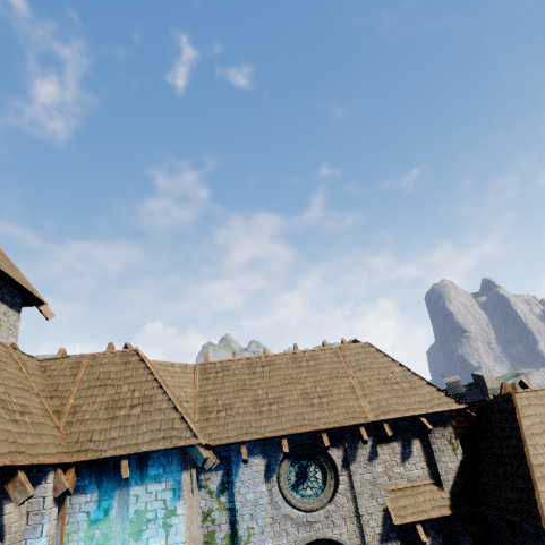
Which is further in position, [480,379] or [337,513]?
[480,379]

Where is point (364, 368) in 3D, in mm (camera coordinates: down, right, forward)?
(3864, 3608, 13978)

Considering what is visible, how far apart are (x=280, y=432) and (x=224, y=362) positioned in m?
3.96

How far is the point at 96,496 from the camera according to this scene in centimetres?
827

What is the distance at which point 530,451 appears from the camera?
9.90 metres

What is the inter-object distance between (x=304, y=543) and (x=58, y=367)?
30.0 ft

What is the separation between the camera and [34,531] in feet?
22.7

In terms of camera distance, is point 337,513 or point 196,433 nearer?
point 196,433

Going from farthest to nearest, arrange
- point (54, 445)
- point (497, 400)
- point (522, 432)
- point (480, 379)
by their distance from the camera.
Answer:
1. point (480, 379)
2. point (497, 400)
3. point (522, 432)
4. point (54, 445)

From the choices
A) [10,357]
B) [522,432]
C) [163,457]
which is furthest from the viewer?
[522,432]

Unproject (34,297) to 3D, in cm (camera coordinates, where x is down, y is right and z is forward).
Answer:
(101, -875, 1328)

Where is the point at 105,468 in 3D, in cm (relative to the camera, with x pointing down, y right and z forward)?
(487, -410, 856)

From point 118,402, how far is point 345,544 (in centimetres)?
798

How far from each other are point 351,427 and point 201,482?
5.27m

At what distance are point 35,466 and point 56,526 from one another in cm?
175

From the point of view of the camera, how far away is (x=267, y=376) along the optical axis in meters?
13.7

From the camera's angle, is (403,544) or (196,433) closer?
(196,433)

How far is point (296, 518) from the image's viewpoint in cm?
1071

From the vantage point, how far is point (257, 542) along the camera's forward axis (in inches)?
405

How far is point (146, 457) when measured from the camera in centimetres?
874

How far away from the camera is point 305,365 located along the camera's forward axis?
46.6 feet

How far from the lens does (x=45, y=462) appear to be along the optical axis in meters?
6.99

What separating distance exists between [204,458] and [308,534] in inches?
203
